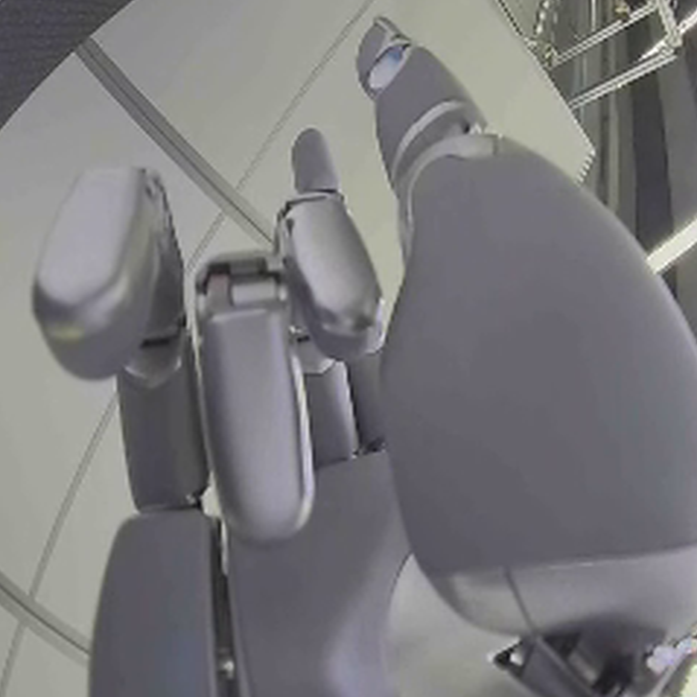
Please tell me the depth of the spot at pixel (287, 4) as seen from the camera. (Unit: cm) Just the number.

97.2

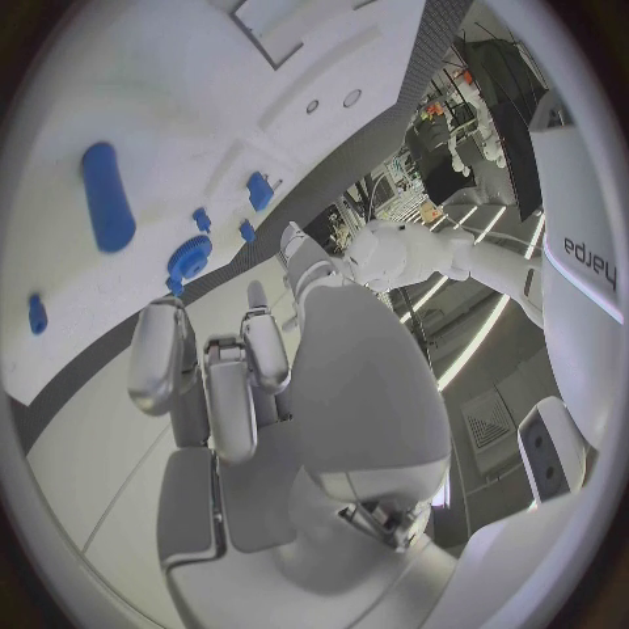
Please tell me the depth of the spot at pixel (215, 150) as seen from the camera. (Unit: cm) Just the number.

9.9

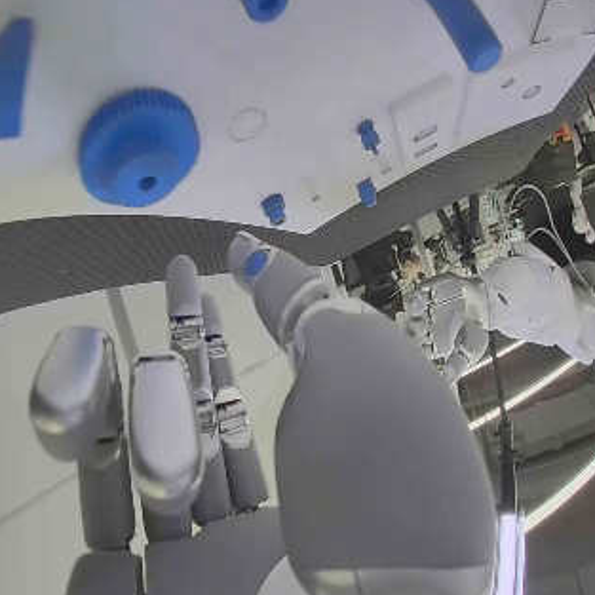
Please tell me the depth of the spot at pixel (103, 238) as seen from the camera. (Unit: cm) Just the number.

17.7

